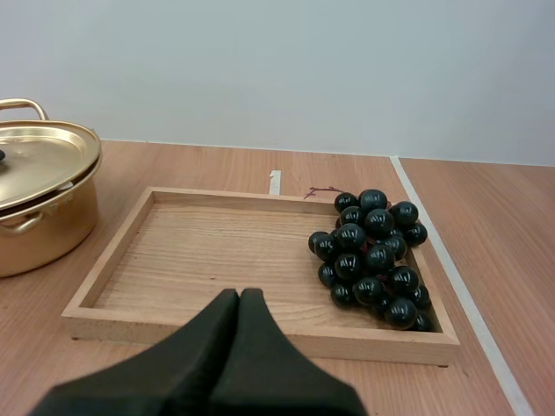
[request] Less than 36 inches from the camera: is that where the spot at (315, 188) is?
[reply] yes
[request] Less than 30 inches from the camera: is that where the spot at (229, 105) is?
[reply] yes
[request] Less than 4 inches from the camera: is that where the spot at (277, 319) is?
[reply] no
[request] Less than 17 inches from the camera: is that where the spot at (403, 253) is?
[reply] yes
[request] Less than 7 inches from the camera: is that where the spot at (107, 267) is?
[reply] no
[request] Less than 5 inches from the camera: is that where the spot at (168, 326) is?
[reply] no
